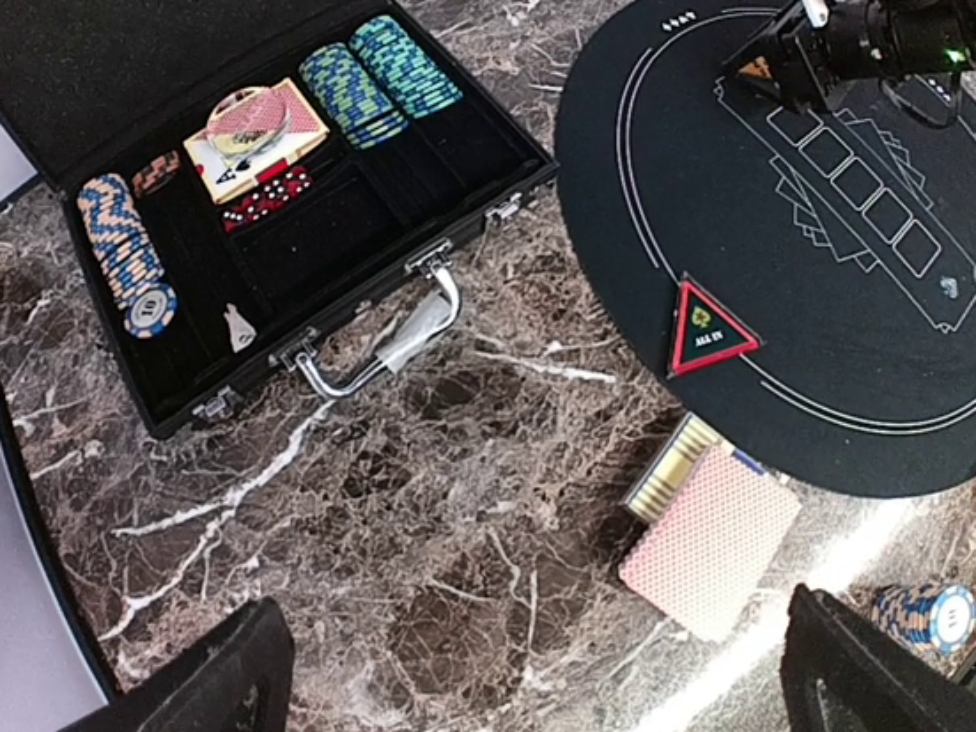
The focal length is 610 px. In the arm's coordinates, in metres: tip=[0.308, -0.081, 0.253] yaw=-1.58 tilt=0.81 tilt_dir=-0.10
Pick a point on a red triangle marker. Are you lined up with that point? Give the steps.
Red triangle marker: pixel (709, 335)
Where the gripper would land if lowered vertically: (498, 580)
Error right in the picture ≈ 0.133 m
Error up in the picture ≈ 0.141 m
Picture right, in the arm's axes = (cos(yaw), sin(yaw)) = (cos(-1.58), sin(-1.58)) = (-0.009, -1.000)
Picture up, in the arm's axes = (-sin(yaw), cos(yaw)) = (1.000, -0.009)
Move = error right × picture right + error up × picture up = 0.133 × (-0.009, -1.000) + 0.141 × (1.000, -0.009) = (0.140, -0.134) m
New position = tip + move = (0.308, -0.081) + (0.140, -0.134) = (0.448, -0.215) m
Distance to move = √(0.140² + (-0.134)²) = 0.194 m
Lined up (within 0.02 m)? 0.194 ≥ 0.02, so no
